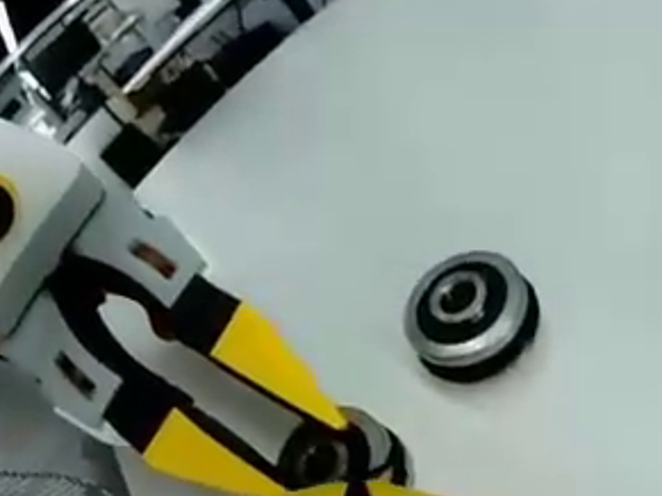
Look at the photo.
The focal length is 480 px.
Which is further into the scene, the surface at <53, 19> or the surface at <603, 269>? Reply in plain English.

Between the surface at <603, 269> and the surface at <53, 19>, the one that lies farther from the camera is the surface at <53, 19>.

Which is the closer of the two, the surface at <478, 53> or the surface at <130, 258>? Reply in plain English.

Comparing the surface at <478, 53> with the surface at <130, 258>, the nearer to the camera is the surface at <130, 258>.

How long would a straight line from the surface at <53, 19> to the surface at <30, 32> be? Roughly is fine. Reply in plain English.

The estimated distance from the surface at <30, 32> to the surface at <53, 19> is 0.29 m.

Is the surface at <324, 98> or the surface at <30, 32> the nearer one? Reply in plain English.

Out of the surface at <324, 98> and the surface at <30, 32>, closest to the camera is the surface at <324, 98>.

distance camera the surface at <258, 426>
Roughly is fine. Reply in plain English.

The surface at <258, 426> appears at a camera distance of 0.19 m.

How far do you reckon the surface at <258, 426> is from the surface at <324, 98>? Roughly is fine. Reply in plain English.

The 3D distance between the surface at <258, 426> and the surface at <324, 98> comes to 0.29 m.

